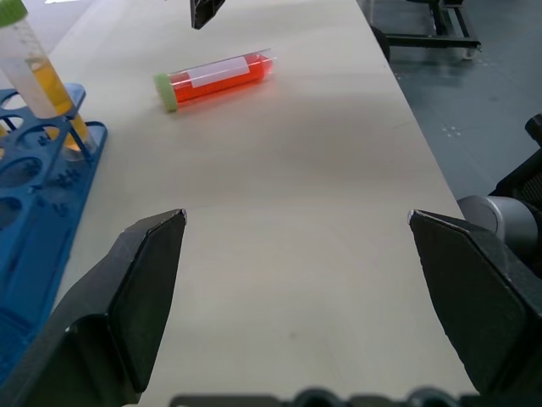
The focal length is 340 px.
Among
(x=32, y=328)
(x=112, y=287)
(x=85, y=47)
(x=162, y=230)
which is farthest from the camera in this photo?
(x=85, y=47)

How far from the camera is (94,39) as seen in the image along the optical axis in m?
0.440

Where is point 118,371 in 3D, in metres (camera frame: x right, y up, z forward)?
(-0.030, -0.033, 0.064)

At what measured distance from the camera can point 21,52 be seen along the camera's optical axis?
0.210 metres

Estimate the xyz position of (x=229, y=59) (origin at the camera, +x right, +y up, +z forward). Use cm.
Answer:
(-3.8, 13.4, 30.9)

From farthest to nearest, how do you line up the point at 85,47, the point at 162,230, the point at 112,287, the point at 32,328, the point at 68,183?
1. the point at 85,47
2. the point at 68,183
3. the point at 32,328
4. the point at 162,230
5. the point at 112,287

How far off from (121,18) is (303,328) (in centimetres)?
51.3

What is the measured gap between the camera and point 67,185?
24.1cm

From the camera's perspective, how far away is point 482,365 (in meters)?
0.067

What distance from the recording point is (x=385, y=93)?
0.308m

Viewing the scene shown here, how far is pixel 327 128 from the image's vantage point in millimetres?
280

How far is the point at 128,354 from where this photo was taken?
0.062m

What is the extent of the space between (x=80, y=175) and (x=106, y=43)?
26.1 centimetres

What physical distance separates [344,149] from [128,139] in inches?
7.35

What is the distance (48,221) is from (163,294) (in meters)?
0.174

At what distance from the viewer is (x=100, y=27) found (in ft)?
1.526

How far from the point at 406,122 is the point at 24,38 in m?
0.279

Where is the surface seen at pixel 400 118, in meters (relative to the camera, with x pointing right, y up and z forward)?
(0.111, 0.073, 0.282)

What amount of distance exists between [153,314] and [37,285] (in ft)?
0.528

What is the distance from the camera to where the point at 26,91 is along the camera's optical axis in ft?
0.740

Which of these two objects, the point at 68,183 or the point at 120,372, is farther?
the point at 68,183

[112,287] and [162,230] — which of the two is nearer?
[112,287]

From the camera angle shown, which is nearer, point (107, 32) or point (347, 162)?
point (347, 162)
